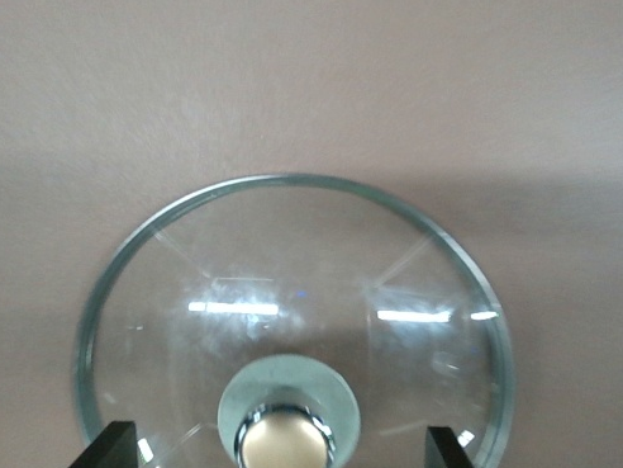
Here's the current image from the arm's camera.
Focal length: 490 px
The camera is 26 centimetres above the table.
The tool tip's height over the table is 11 centimetres.
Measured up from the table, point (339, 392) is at 4 centimetres.
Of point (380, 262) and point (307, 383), point (307, 383) is higher.
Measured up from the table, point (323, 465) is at 6 centimetres.
